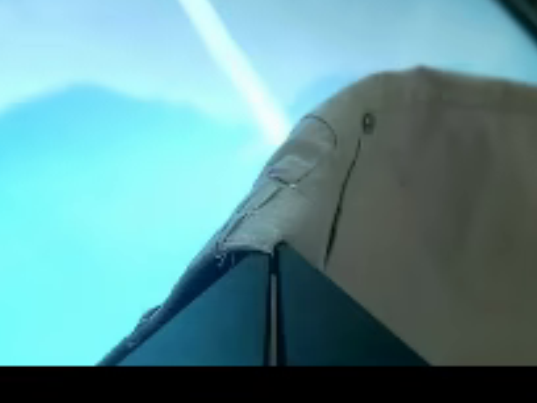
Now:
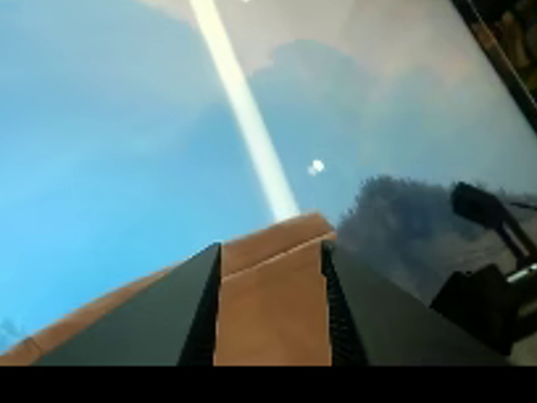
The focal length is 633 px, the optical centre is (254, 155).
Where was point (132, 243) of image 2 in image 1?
out of view
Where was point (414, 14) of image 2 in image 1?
out of view
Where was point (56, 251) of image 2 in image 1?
out of view
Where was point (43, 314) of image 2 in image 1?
out of view
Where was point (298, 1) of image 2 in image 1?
[297, 18]
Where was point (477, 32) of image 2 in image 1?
out of view
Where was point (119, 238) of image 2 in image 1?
out of view
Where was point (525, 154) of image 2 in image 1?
out of view
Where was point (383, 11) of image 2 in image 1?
out of view
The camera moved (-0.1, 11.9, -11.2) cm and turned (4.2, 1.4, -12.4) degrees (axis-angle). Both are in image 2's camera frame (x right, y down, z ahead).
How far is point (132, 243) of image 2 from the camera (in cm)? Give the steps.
In image 1: out of view, so can't triangulate
Depth by eye: about 51.4 cm
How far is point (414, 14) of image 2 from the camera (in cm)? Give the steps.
In image 1: out of view, so can't triangulate
Depth by eye: about 103.9 cm
